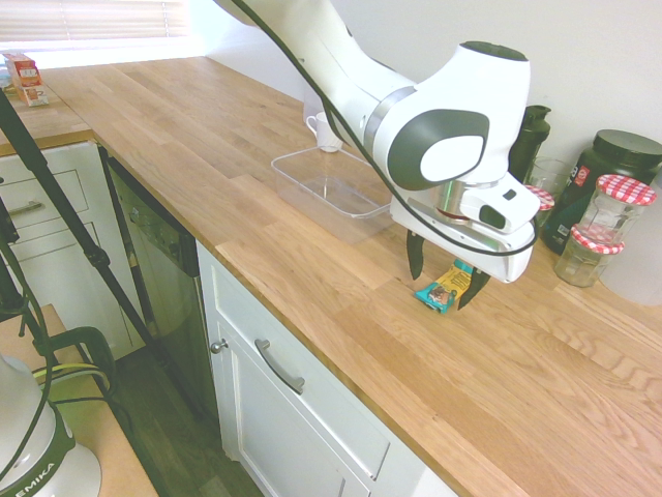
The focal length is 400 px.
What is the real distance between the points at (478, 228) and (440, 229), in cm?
6.7
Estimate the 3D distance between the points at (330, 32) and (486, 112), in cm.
16.7
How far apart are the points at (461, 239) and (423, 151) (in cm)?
18.7
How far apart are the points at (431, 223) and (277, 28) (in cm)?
31.3
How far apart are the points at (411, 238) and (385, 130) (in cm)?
24.8
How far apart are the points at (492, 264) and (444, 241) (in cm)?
7.1
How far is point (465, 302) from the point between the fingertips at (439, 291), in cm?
5.5
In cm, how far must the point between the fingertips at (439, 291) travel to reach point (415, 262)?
5.9
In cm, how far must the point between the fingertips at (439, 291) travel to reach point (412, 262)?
6.1
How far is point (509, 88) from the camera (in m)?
0.377
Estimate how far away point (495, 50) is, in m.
0.371
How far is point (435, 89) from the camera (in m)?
0.370
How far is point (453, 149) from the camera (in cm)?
37.2
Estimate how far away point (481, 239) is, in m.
0.491
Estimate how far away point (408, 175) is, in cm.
38.0
